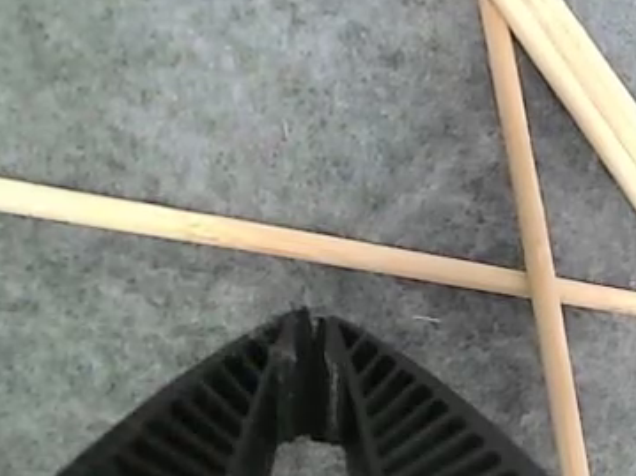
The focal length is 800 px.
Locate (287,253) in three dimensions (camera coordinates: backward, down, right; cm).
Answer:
(-15.7, 0.3, -0.6)

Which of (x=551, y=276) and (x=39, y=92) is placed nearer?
(x=39, y=92)

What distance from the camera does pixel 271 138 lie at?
16.1 cm

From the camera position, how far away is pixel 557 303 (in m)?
0.168

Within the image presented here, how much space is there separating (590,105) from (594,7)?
30mm

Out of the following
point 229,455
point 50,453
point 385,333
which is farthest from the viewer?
point 385,333

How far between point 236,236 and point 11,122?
4.4cm

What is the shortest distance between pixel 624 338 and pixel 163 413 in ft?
0.389

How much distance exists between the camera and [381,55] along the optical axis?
0.171 meters

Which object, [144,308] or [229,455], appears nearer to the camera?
[229,455]

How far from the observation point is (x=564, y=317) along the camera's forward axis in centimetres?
17.7

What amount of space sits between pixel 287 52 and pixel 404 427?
8.8 cm

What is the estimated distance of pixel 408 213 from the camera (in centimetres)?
16.8

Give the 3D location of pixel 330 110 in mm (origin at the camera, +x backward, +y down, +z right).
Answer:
(-166, -27, 3)

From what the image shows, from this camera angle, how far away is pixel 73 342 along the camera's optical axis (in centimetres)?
14.4

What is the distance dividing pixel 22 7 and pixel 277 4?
49 mm

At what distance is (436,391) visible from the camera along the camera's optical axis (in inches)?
4.40

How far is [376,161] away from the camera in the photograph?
16.7 cm

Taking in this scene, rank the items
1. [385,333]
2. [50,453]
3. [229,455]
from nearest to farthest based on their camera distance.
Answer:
[229,455] < [50,453] < [385,333]

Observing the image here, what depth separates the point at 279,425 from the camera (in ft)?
0.399

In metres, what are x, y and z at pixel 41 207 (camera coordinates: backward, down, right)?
(-0.144, -0.005, -0.048)

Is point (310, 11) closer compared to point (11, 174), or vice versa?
point (11, 174)

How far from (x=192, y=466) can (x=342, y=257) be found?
7.0cm
